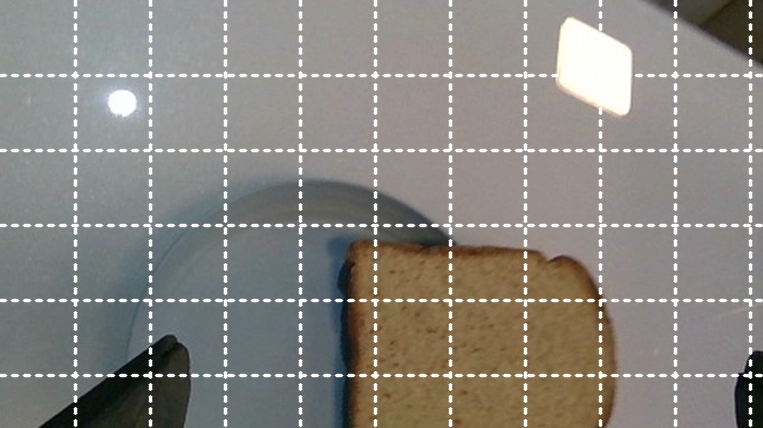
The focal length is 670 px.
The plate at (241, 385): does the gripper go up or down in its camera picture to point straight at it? down
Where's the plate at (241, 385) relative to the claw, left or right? left
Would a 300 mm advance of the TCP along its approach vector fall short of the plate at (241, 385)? no
